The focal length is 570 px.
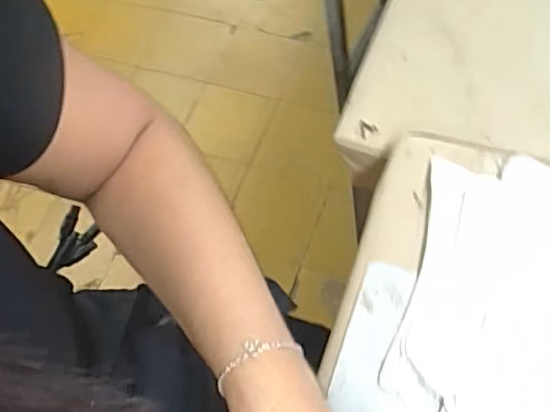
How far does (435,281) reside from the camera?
37.9cm

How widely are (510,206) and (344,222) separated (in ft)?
2.810

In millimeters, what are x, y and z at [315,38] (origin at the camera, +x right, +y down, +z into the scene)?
(110, -441, 1515)

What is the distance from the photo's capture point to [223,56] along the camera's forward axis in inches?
60.59

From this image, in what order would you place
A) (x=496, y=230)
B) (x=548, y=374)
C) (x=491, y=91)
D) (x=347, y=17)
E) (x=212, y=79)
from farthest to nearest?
(x=212, y=79)
(x=347, y=17)
(x=491, y=91)
(x=496, y=230)
(x=548, y=374)

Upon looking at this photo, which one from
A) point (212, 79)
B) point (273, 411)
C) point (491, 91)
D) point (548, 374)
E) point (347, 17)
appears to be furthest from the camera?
point (212, 79)

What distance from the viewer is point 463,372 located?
1.127 ft

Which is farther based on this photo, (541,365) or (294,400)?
(541,365)

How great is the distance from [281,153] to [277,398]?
1121mm

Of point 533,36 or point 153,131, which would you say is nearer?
point 153,131

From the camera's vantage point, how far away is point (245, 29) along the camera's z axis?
1544mm

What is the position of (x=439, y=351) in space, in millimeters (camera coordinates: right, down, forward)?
(105, 93, 355)

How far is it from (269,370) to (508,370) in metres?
0.175

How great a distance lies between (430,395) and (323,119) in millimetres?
1062

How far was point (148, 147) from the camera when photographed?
33.9cm

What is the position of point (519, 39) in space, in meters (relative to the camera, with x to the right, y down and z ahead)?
(0.227, -0.155, 0.507)

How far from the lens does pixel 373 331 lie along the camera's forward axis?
1.237 ft

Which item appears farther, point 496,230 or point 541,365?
point 496,230

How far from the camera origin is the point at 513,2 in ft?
1.726

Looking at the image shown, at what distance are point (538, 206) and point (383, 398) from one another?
0.168 metres

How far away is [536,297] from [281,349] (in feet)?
0.622

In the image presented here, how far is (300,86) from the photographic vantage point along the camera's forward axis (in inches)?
55.97

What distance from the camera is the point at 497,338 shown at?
0.352 meters
